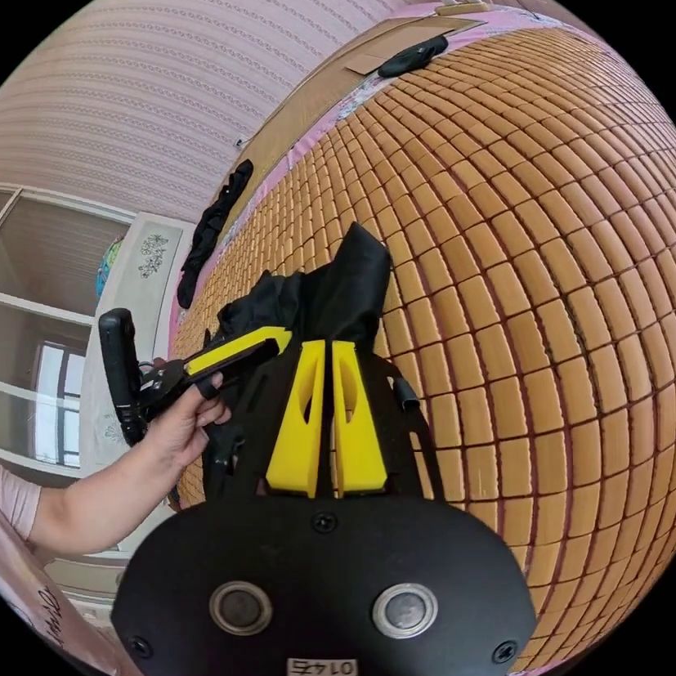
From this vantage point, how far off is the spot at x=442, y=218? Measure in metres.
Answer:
0.18
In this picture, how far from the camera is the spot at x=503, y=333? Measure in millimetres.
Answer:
137
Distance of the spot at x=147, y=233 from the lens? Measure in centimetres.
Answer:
129
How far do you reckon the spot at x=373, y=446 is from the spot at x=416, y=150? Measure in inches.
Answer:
12
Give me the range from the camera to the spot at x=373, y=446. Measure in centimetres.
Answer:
7
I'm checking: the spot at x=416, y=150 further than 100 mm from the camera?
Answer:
Yes
